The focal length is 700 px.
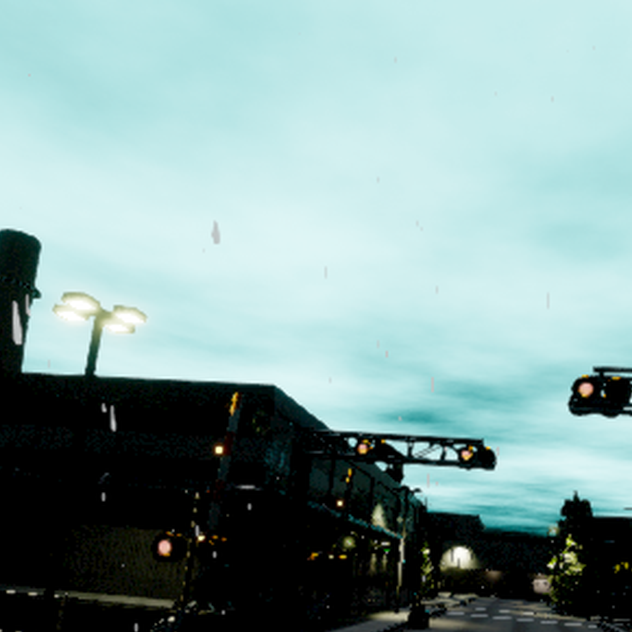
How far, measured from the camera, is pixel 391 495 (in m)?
57.8

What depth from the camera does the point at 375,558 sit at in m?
52.4

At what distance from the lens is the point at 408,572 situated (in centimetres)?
6710

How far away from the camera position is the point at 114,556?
83.8 feet
